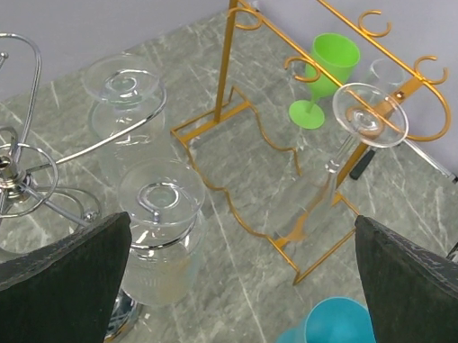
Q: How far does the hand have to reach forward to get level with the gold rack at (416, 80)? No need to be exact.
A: about 23 centimeters
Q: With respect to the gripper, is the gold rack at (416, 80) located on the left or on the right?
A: right
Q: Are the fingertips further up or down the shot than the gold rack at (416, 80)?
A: down
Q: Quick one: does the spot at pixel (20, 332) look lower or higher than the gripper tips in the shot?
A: lower
